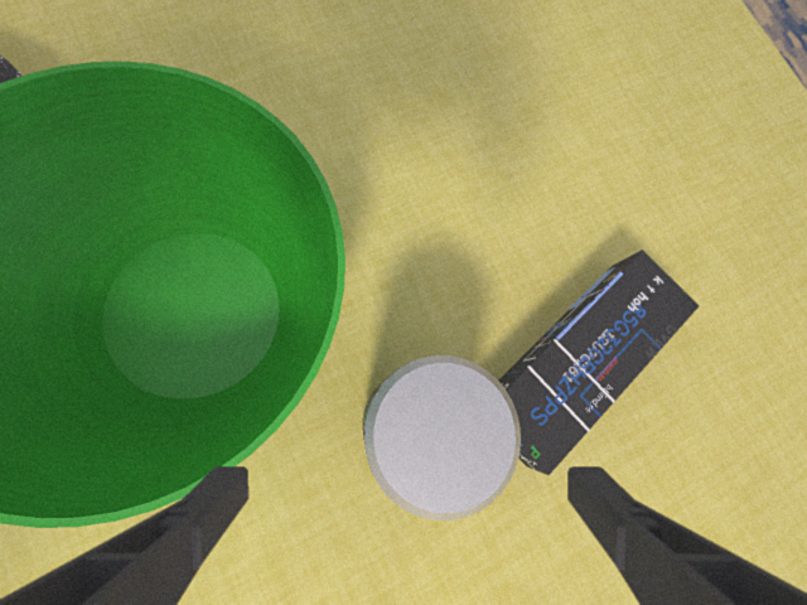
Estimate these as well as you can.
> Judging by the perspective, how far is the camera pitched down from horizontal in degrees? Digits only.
76
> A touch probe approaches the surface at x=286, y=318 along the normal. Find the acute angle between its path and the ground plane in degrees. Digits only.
30
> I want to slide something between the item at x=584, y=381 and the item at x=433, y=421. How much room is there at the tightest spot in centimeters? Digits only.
0.6
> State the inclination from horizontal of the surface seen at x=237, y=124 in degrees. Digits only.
73
